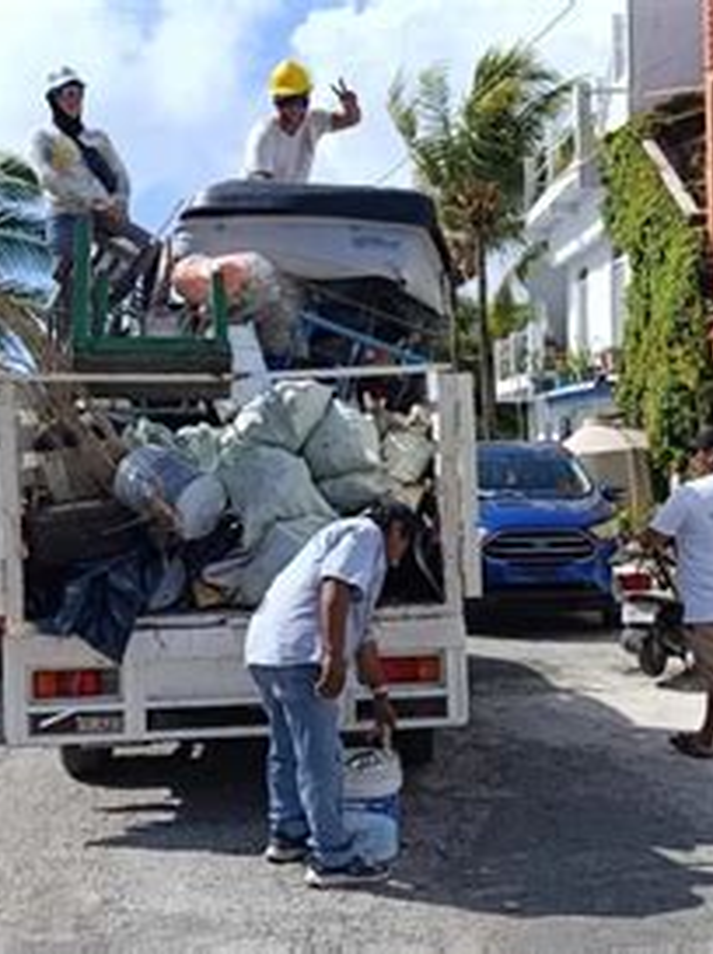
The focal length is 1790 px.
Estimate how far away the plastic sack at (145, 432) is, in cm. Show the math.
Edge pixels: (123, 437), (174, 436)
Actual size: about 24.1 cm
Size in pixels = sqrt((174 - 123)^2 + (437 - 436)^2) = 51 px
Depth = focal length * actual size / size in pixels = 1790 * 24.1 / 51 = 845.9 cm
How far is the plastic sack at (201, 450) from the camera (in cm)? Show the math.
Edge pixels: (174, 434), (223, 434)
Actual size: about 22.2 cm
Size in pixels = 223 - 174 = 49 px
Depth = focal length * actual size / size in pixels = 1790 * 22.2 / 49 = 811.0 cm
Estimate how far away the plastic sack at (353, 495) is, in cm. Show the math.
Edge pixels: (323, 497), (390, 486)
Actual size: about 30.5 cm
Size in pixels = sqrt((390 - 323)^2 + (497 - 486)^2) = 68 px
Depth = focal length * actual size / size in pixels = 1790 * 30.5 / 68 = 802.9 cm
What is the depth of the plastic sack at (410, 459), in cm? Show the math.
Edge pixels: (407, 429), (407, 483)
Actual size: about 24.7 cm
Size in pixels = 483 - 429 = 54 px
Depth = focal length * actual size / size in pixels = 1790 * 24.7 / 54 = 818.8 cm
